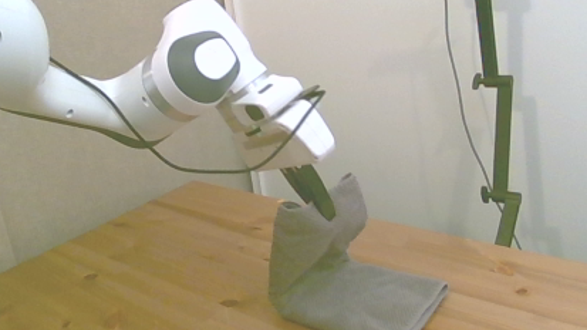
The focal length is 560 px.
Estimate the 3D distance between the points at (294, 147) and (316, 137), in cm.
4.0
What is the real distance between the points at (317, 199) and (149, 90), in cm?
27.6
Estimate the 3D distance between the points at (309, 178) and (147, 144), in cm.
21.9
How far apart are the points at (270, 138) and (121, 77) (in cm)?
20.7
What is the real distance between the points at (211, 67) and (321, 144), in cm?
16.2
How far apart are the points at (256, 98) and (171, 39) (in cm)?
12.7
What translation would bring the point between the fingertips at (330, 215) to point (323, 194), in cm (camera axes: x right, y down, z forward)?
-1.1, -3.2, -1.6
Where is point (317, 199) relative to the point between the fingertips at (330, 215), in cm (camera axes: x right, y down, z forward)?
-1.9, -2.5, -2.1
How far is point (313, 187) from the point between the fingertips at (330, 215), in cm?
5.6
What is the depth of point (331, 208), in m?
0.78
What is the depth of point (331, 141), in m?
0.69
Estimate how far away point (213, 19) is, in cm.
70.3
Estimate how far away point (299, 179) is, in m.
0.77
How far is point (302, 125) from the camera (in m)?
0.68
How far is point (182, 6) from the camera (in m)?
0.70
